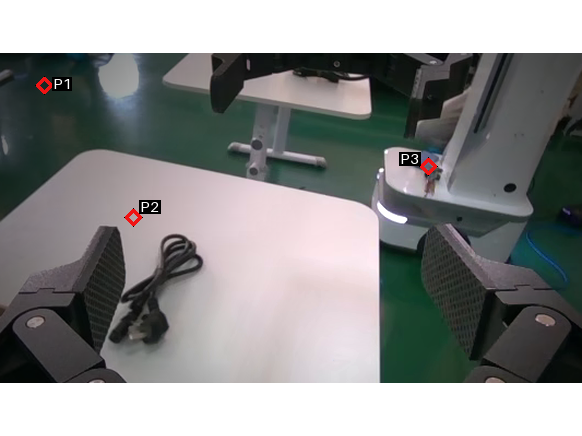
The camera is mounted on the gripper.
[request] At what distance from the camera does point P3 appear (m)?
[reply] Approximately 2.13 m.
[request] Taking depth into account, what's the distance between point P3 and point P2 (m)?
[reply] About 1.61 m, straight-line.
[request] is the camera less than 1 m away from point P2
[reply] Yes.
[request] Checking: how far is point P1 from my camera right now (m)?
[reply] 3.02 m, roughly.
